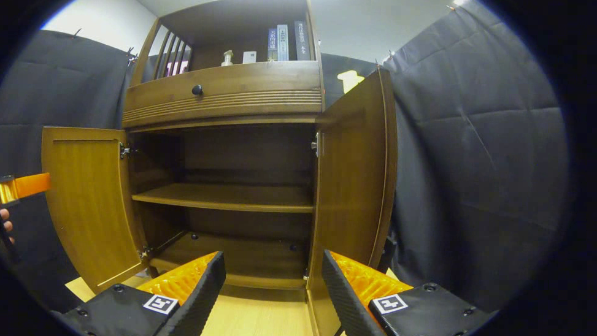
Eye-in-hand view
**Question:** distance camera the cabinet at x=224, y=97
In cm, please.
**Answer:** Around 40.2 cm.

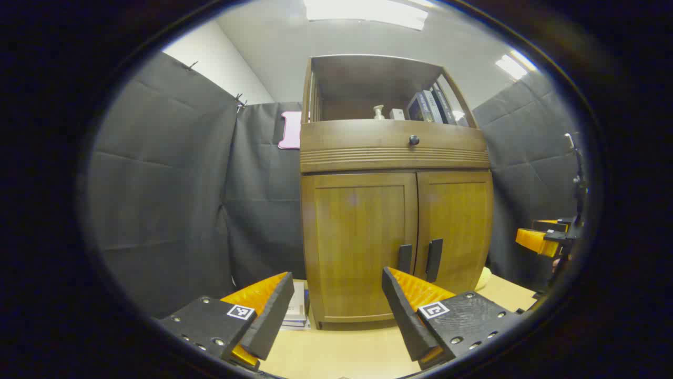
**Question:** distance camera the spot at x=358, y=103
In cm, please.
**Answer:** Around 84.6 cm.

